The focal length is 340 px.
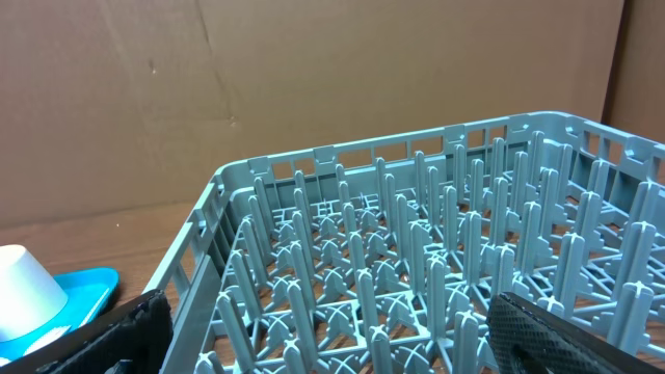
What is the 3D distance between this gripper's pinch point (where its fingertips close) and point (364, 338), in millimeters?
225

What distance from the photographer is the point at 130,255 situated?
0.50 m

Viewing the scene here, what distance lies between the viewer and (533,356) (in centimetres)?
7.6

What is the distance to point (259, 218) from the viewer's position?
1.517 feet

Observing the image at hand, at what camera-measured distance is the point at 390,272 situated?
0.36 meters

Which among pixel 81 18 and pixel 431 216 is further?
pixel 81 18

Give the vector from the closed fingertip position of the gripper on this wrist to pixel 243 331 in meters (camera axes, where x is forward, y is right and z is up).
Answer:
(0.163, -0.066, -0.078)

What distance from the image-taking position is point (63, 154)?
0.59 m

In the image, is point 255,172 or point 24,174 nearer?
point 255,172

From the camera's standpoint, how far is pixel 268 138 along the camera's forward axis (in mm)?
594

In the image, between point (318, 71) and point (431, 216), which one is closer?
point (431, 216)

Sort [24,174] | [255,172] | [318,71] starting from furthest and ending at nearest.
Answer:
[24,174], [318,71], [255,172]

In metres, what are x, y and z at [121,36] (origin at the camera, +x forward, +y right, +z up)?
(0.514, -0.321, 0.229)

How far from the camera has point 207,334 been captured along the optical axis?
31.0 cm

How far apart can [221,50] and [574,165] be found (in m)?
0.53

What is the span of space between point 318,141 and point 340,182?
6.79 inches

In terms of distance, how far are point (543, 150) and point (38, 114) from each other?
79.9 centimetres

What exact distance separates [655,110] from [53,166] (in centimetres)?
102.0

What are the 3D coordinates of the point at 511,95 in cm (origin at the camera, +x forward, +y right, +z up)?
(57.4, 31.2, 15.5)

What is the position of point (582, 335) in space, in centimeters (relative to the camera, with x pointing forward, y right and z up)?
(6.6, 5.0, -3.0)

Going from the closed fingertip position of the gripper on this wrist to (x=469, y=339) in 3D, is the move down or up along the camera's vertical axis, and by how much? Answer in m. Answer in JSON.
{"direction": "down", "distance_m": 0.064}

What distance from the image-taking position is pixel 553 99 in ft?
1.90

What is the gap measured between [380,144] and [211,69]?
0.30 m

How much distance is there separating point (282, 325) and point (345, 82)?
1.306ft

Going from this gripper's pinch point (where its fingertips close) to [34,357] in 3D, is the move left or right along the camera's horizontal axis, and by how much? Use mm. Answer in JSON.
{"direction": "left", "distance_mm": 51}

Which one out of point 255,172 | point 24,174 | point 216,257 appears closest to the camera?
point 216,257

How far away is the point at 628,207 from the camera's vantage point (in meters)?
0.37
